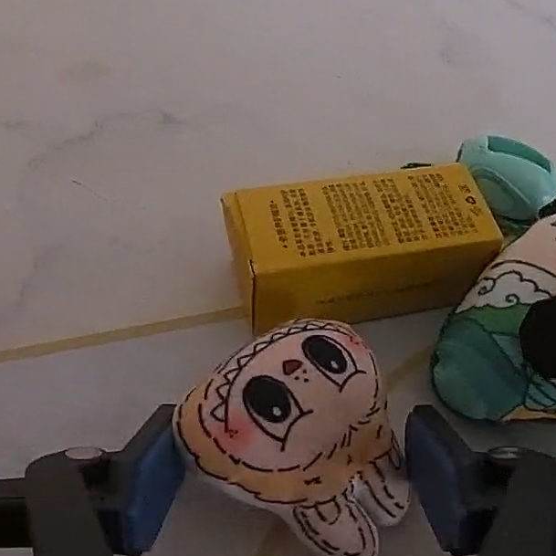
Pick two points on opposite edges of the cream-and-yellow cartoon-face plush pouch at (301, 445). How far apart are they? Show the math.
Physical span ≈ 4.3 cm
Endpoints: (259, 508), (368, 347)
Span in pixels = √((368 − 259)² + (508 − 347)²) = 194 px
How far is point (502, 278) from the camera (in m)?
0.170
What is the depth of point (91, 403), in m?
0.175
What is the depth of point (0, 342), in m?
0.184
